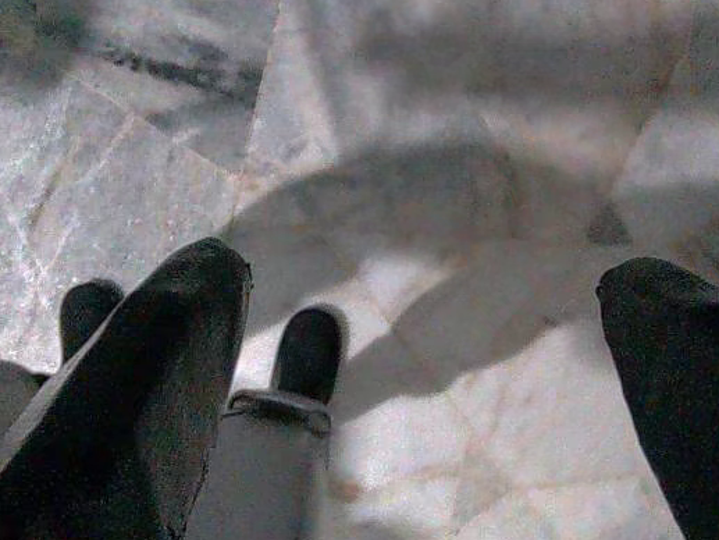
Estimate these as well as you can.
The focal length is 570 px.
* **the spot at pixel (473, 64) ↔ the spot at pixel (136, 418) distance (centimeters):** 64.7
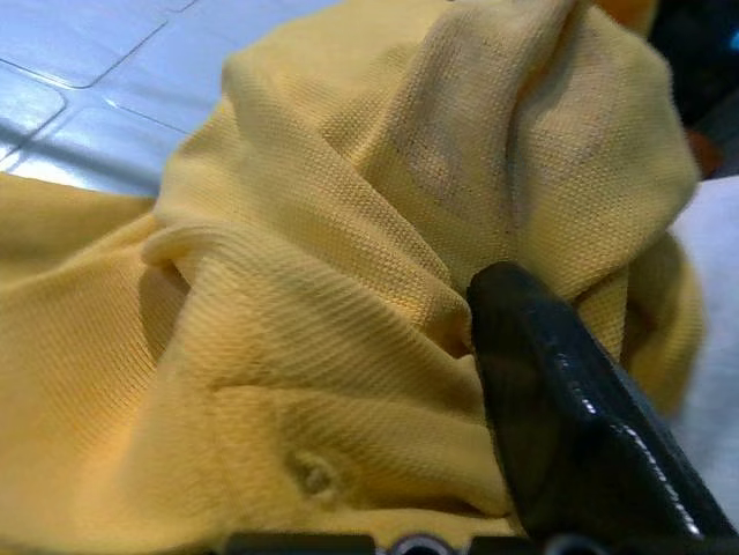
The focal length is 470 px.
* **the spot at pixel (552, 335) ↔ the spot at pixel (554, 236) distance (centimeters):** 3.1
